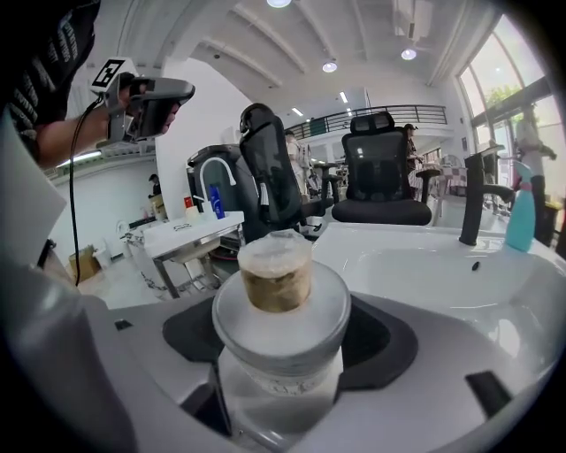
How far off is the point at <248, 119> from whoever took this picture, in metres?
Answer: The depth is 0.717 meters.
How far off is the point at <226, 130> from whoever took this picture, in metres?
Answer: The depth is 2.162 meters.
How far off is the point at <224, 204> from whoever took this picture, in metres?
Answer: The depth is 1.093 meters.
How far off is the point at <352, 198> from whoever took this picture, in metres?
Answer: The depth is 0.992 meters.
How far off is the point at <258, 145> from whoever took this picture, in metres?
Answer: The depth is 0.786 meters.
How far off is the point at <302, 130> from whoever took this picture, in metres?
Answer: The depth is 5.623 meters.
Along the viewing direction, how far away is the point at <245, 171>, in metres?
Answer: 1.134 meters from the camera.
